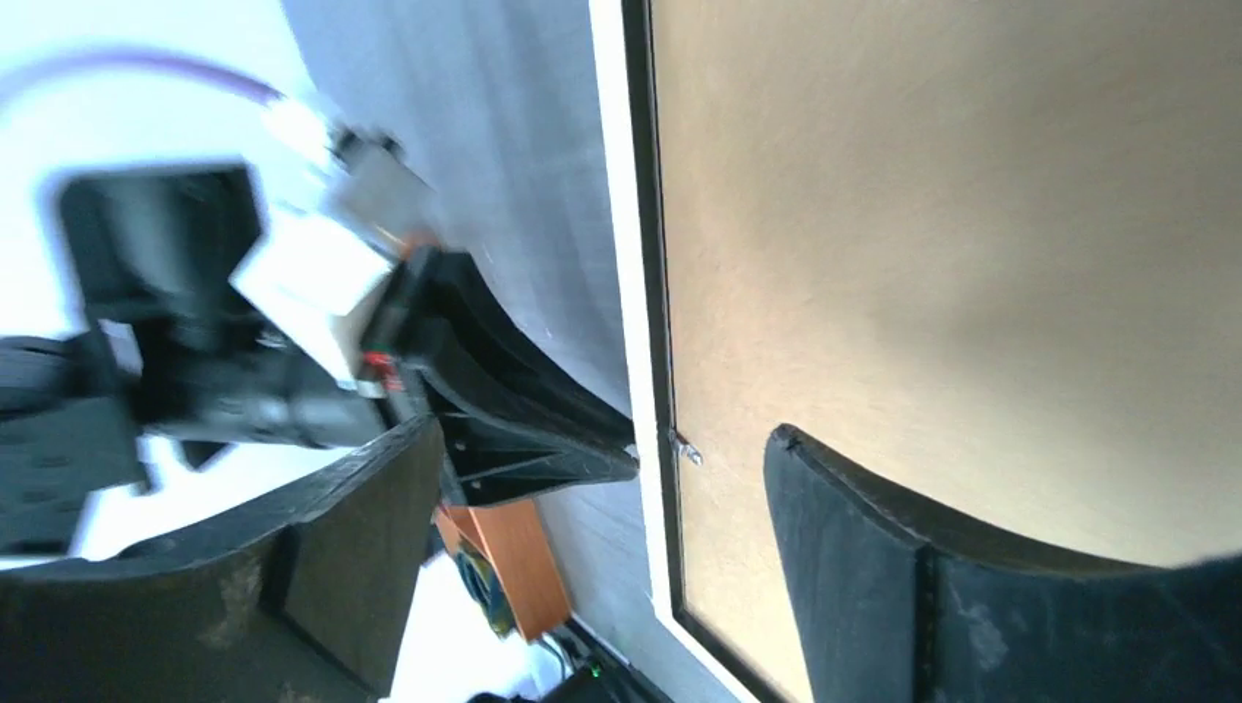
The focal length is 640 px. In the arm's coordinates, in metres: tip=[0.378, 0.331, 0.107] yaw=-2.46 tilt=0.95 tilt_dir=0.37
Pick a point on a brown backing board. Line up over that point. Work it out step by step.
Brown backing board: at (951, 164)
Spot straight below the gripper: (837, 317)
Gap right in the picture ≈ 0.020 m
Gap up in the picture ≈ 0.053 m
Picture right, in the arm's axes = (cos(yaw), sin(yaw)) = (cos(-2.46), sin(-2.46)) = (-0.777, -0.630)
Picture up, in the arm's axes = (-sin(yaw), cos(yaw)) = (0.630, -0.777)
Move = gap right · picture right + gap up · picture up = 0.020 · (-0.777, -0.630) + 0.053 · (0.630, -0.777) = (0.018, -0.054) m
Target = tip + move = (0.378, 0.331) + (0.018, -0.054) = (0.396, 0.277) m
Length of the move = √(0.018² + (-0.054)²) = 0.057 m
Lined up before moving (within 0.02 m)? 0.057 ≥ 0.02, so no
